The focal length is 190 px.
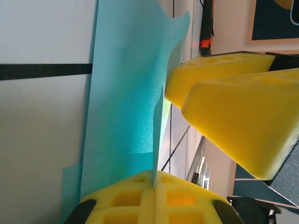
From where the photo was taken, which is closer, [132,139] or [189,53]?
[132,139]

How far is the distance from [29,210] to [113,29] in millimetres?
76

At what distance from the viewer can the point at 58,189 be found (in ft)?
0.212

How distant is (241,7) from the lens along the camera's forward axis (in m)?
0.519

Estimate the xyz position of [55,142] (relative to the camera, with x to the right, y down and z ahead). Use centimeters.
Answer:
(-3.1, 1.0, 6.1)

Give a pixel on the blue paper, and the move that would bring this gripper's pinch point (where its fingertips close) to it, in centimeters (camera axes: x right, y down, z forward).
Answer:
[126, 93], offset (-1.3, -4.5, 0.5)

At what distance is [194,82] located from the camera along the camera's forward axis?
9.0 centimetres

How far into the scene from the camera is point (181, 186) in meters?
0.074

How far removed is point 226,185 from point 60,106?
0.736 meters

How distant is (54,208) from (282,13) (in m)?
0.657

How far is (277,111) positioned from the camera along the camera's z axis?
5.7 centimetres

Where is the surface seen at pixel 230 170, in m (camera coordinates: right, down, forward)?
(0.292, 0.205, 0.654)

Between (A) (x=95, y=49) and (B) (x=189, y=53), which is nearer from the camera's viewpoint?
(A) (x=95, y=49)

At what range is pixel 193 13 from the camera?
10.04 inches

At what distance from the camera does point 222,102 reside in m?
0.065

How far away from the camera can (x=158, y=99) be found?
0.458 ft

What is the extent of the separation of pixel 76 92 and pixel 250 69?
0.282ft

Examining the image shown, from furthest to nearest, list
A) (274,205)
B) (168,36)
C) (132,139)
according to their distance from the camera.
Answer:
(274,205) → (168,36) → (132,139)
